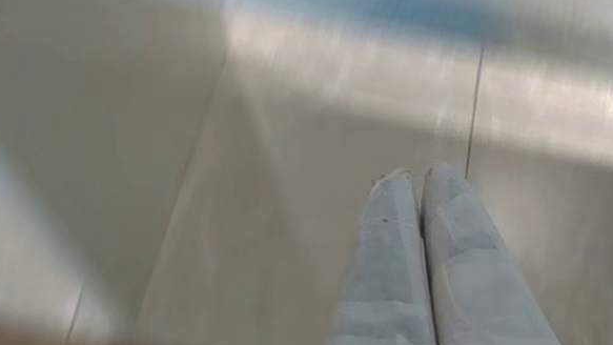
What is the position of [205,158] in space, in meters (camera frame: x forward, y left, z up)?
(1.261, 0.181, 0.024)

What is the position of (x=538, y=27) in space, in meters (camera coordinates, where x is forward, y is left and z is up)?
(0.346, -0.118, 0.073)

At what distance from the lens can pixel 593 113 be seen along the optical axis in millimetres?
1300

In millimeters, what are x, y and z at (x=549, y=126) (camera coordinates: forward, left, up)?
(1294, -466, 88)

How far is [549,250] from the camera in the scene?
1188 millimetres

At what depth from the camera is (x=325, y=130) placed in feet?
4.259

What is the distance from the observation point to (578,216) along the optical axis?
1216 mm

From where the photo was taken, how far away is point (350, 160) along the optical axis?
1.272m

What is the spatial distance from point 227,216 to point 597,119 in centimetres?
72.9

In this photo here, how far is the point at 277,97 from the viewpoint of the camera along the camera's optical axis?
1.328 meters

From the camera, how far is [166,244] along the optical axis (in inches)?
47.25

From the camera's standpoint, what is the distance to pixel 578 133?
128.8 centimetres

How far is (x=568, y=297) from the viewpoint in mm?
1150
